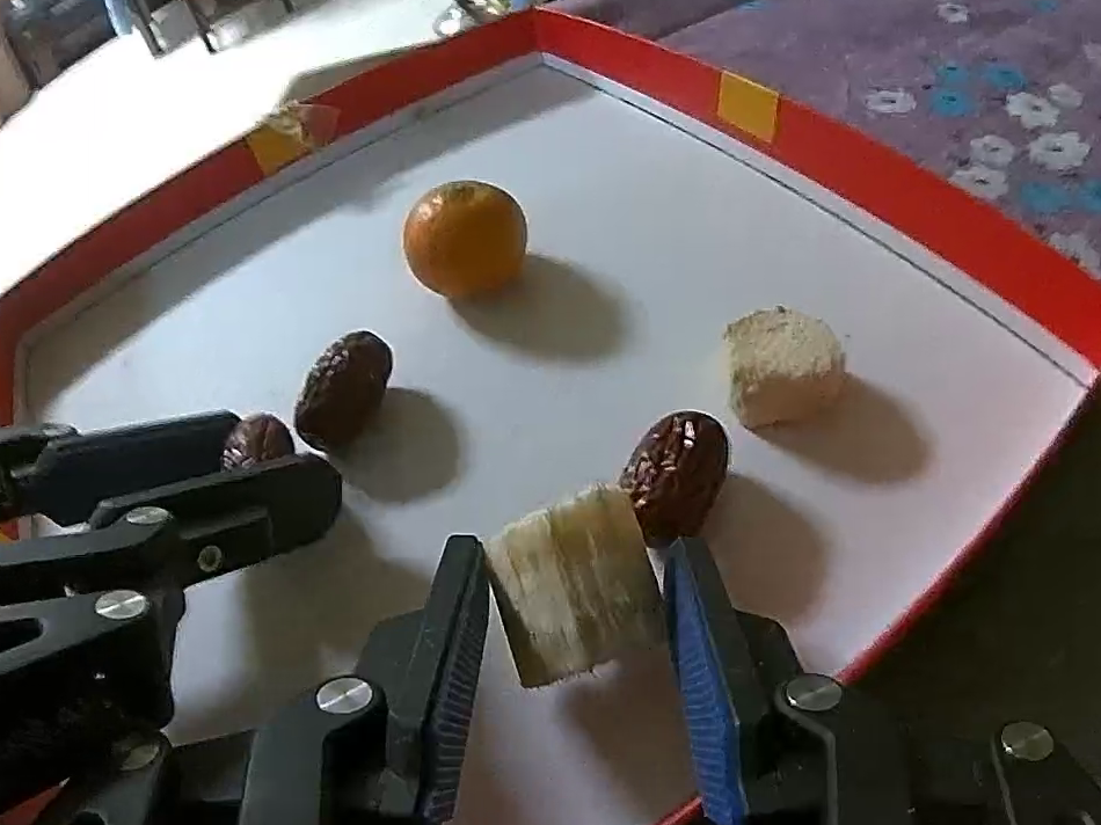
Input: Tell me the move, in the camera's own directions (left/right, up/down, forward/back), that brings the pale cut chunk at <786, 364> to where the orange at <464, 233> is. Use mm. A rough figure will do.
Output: left by 72 millimeters, up by 34 millimeters, forward by 32 millimeters
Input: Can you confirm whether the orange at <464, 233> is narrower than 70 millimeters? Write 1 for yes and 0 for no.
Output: 1
